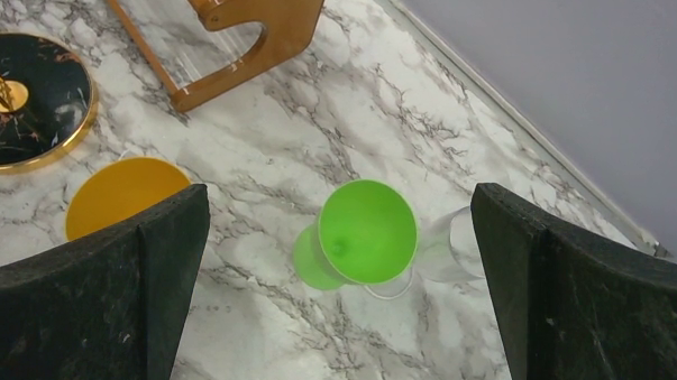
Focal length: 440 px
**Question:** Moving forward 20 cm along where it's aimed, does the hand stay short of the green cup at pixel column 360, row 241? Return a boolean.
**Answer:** false

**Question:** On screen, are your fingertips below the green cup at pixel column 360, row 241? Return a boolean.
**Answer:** false

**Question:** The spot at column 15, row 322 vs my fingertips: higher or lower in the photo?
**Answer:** lower

